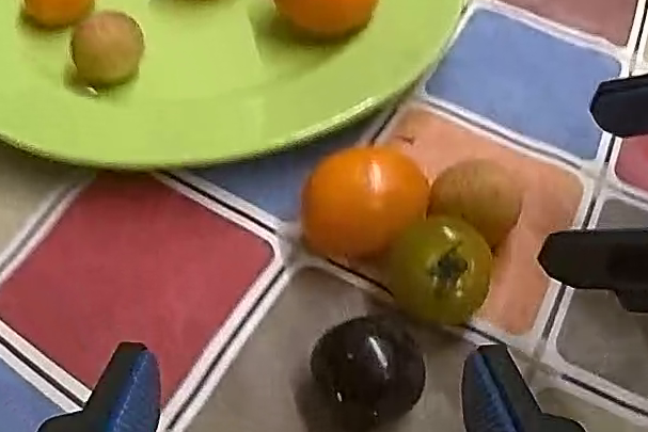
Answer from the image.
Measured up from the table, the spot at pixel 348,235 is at 0.018 m.
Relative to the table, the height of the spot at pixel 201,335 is 0.000 m.
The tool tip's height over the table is 0.041 m.
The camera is 0.165 m above the table.
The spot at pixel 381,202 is 0.024 m above the table.
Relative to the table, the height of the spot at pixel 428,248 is 0.024 m.
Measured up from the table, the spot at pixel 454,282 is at 0.022 m.
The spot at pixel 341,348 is 0.020 m above the table.
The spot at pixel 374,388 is 0.018 m above the table.
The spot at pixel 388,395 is 0.017 m above the table.
